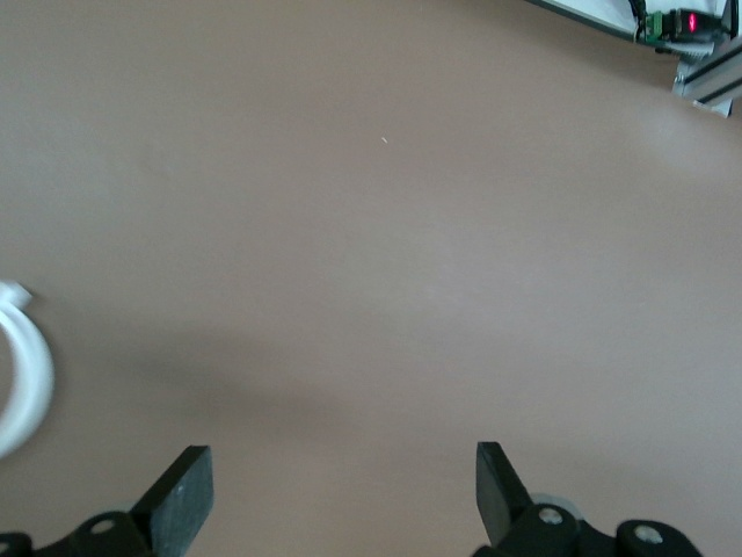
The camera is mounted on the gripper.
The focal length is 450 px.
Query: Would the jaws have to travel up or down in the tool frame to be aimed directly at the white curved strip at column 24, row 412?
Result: down
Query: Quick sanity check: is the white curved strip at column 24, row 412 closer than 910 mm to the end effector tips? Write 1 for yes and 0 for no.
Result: 1
